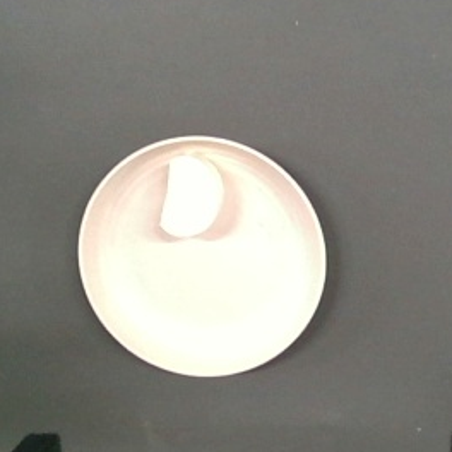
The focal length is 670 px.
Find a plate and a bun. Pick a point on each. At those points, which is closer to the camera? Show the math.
Plate: pixel (233, 307), depth ~ 55.5 cm
Bun: pixel (190, 197), depth ~ 49.3 cm
Comparison: 49.3 < 55.5
Closer: bun
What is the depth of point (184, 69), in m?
0.52
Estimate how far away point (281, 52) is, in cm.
51.2
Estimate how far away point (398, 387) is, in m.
0.57
